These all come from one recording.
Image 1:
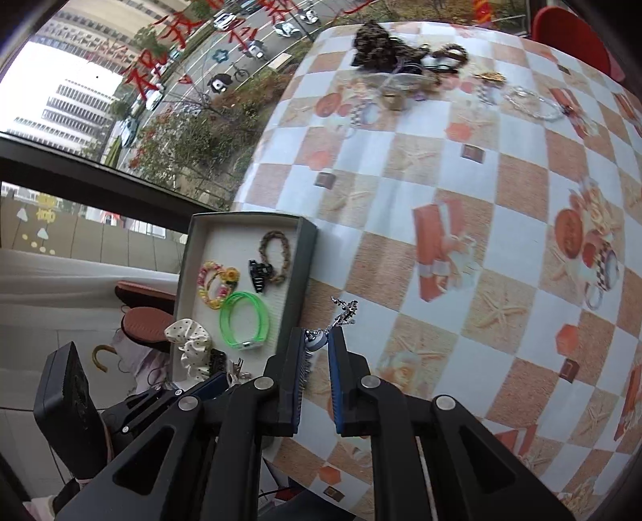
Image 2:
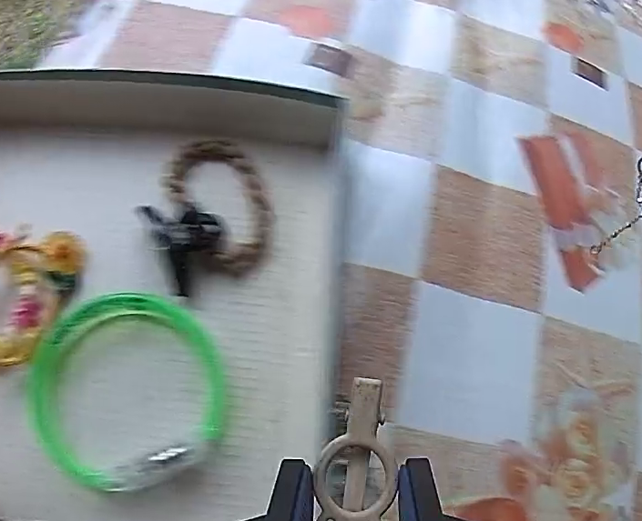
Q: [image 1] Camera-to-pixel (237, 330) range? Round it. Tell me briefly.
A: Around 31 centimeters.
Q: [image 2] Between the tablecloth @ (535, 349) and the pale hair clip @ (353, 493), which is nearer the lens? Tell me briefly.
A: Looks like the pale hair clip.
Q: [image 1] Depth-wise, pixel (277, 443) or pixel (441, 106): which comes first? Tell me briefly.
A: Pixel (441, 106), by the look of it.
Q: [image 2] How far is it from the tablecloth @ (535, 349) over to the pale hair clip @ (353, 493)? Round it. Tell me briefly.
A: Best guess: 16 centimeters.
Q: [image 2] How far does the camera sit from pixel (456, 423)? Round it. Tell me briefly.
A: Somewhere near 23 centimeters.
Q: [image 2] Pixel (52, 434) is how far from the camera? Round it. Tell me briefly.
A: I'd estimate 19 centimeters.
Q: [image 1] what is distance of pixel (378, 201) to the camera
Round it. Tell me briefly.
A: Depth: 25 centimeters.
